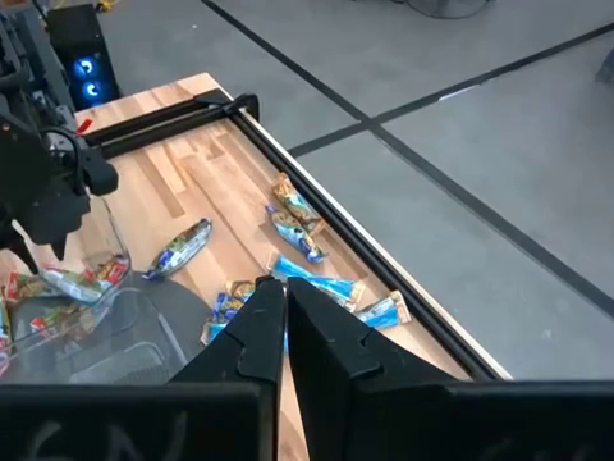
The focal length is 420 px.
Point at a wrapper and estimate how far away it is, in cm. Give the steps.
Pixel: (191, 241)
Opposite edges: (152, 279), (210, 221)
Apparent size = sqrt((210 - 152)^2 + (279 - 221)^2) = 82 px
Actual size ≈ 12.4 cm
Distance from the camera = focal length * actual size / apparent size = 420 * 12.4 / 82 = 63.5 cm
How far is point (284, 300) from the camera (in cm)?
9.0
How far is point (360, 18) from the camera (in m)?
3.136
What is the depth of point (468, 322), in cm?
146.2
